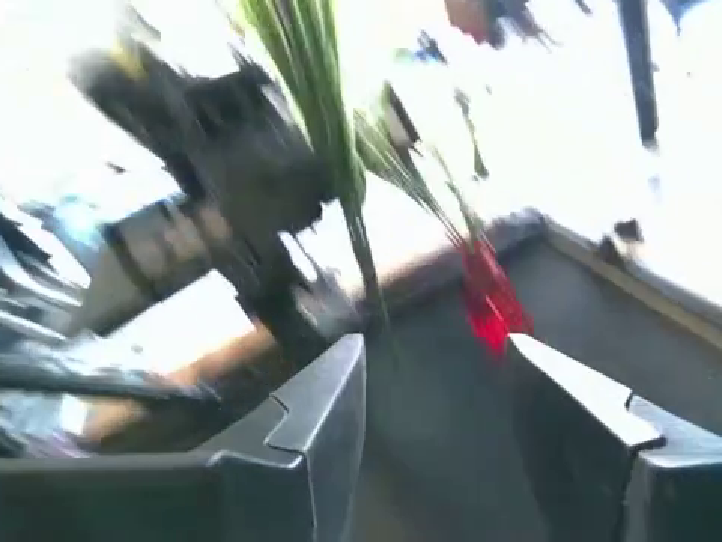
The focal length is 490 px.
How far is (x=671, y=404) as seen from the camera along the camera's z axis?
0.38 metres

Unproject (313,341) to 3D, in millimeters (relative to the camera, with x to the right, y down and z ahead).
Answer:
(-60, 91, 639)

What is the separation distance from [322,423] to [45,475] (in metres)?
0.03

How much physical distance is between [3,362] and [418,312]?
1.579 feet

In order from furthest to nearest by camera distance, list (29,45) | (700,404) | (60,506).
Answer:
(29,45) → (700,404) → (60,506)

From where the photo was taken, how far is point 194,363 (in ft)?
2.49

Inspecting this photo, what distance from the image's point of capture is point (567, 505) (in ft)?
0.24

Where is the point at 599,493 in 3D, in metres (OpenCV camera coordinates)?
(0.033, 0.031, 0.065)

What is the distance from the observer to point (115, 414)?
0.72 m

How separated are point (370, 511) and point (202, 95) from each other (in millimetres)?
356

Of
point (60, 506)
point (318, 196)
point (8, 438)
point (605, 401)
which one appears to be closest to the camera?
point (60, 506)

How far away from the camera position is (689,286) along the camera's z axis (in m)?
0.45

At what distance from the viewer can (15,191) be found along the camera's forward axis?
2.82 metres

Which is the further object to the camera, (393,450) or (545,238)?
(545,238)

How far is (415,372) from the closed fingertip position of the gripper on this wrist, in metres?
0.45

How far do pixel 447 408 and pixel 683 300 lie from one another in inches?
10.00

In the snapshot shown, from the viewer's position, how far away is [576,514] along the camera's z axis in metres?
0.07

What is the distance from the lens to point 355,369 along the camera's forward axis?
85mm

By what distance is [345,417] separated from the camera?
0.08 meters

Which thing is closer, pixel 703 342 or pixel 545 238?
pixel 703 342

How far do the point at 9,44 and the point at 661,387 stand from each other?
3.21 meters

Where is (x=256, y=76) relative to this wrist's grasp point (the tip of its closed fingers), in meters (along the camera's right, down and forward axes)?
(-0.079, -0.132, 0.180)

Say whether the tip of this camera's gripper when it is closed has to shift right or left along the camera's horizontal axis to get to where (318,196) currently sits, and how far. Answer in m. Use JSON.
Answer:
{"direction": "left", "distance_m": 0.041}

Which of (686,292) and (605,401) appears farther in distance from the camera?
(686,292)

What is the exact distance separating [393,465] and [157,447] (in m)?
0.34

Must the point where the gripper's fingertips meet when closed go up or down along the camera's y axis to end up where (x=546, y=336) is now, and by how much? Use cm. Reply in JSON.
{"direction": "down", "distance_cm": 5.0}

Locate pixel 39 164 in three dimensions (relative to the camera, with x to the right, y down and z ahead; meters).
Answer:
(-1.758, -0.583, 2.805)
